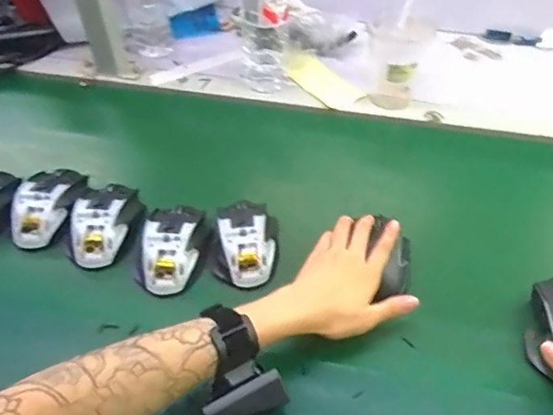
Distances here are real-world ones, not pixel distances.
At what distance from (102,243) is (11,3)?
673 millimetres

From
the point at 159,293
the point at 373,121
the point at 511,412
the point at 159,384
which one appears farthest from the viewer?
the point at 373,121

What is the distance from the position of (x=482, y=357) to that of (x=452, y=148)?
320 mm

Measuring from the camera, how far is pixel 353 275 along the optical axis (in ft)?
1.721

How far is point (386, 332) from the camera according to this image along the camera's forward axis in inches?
21.31

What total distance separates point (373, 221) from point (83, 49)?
24.88 inches

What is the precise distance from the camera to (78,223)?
2.031ft

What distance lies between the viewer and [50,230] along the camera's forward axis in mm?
642

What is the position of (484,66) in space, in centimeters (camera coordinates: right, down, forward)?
(35.4, -24.1, 87.9)

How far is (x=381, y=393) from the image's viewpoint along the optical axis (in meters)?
0.488

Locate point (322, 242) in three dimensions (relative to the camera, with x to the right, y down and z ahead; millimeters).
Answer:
(49, 36, 558)

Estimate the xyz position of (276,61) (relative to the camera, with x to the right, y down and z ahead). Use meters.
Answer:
(0.000, -0.225, 0.820)

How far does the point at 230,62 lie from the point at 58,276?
0.429 metres

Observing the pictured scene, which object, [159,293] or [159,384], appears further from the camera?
[159,293]

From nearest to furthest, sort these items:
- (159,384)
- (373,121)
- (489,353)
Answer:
(159,384), (489,353), (373,121)

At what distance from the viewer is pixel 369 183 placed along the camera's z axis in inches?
30.92

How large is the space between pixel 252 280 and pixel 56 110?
0.463 m

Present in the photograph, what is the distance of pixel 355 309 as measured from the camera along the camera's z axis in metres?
0.499

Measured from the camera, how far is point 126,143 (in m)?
0.876

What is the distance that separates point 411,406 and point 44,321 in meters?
0.377

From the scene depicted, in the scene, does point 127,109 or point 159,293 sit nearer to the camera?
point 159,293

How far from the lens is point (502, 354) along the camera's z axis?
51.5 cm
